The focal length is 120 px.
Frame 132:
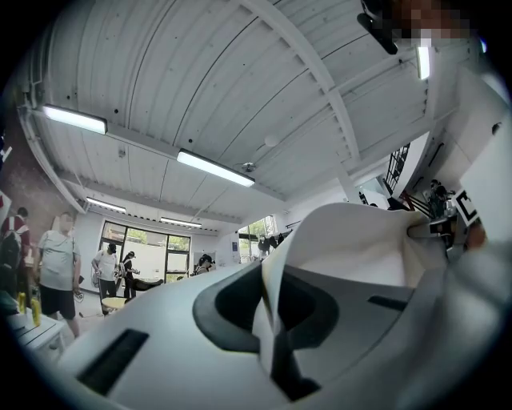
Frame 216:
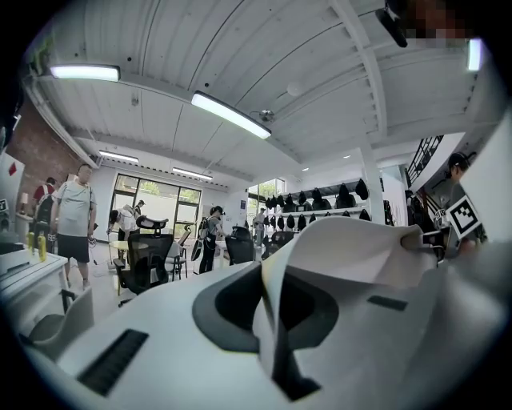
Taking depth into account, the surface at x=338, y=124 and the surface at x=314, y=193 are 4.2 feet apart.
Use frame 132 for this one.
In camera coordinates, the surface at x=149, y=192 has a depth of 7.3 feet.
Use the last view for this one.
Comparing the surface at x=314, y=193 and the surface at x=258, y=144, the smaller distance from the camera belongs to the surface at x=314, y=193.
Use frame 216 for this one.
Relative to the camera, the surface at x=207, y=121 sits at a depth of 5.8 feet.
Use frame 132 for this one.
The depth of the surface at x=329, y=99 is 3.4 feet.
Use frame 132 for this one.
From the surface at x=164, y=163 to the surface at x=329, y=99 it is 8.4 feet.
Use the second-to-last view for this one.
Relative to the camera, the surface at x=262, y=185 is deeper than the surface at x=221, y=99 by 5.0 feet.
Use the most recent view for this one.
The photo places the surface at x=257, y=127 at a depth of 5.0 feet.
